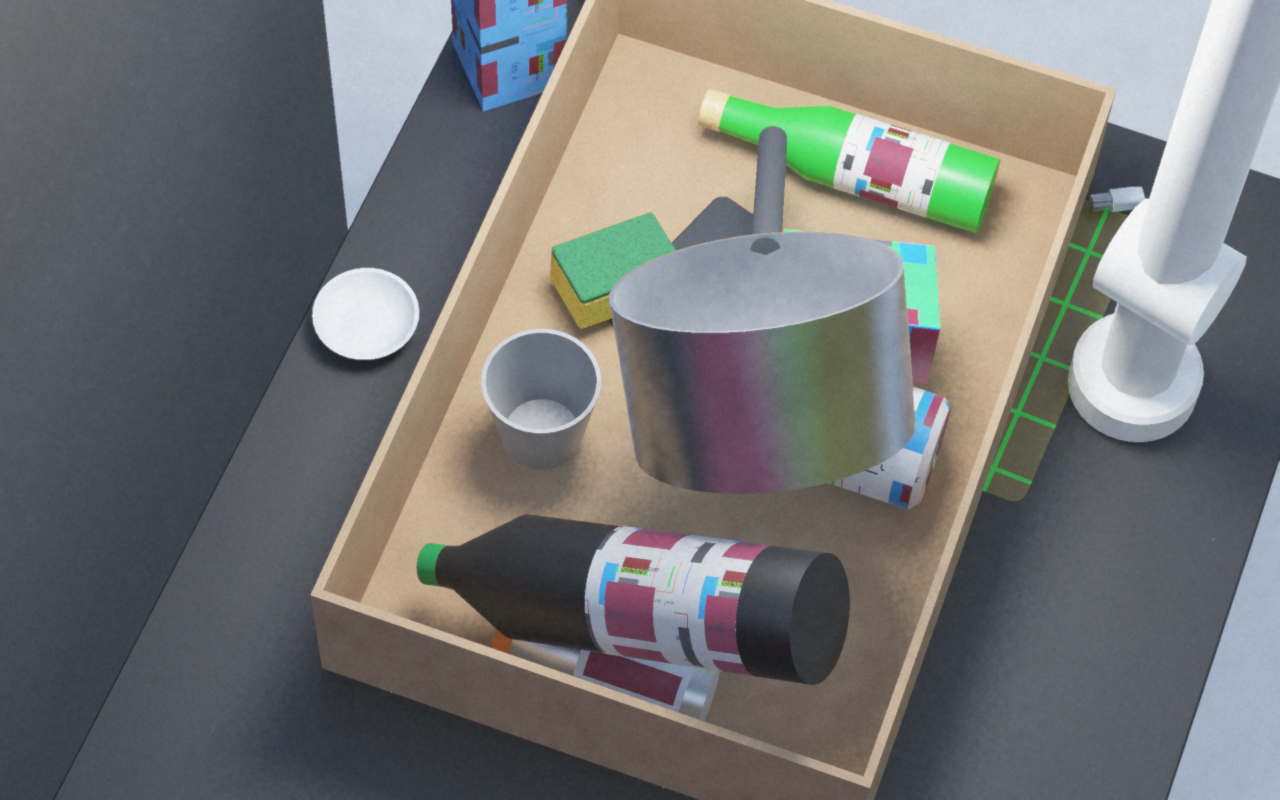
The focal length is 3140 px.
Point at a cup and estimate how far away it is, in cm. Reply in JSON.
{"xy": [541, 395], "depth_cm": 234.0}
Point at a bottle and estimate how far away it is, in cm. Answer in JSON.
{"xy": [867, 157], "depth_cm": 239.5}
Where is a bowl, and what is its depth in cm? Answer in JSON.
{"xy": [365, 313], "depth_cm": 238.0}
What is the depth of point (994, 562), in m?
2.29
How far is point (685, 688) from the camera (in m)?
2.18
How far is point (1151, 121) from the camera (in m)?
3.33
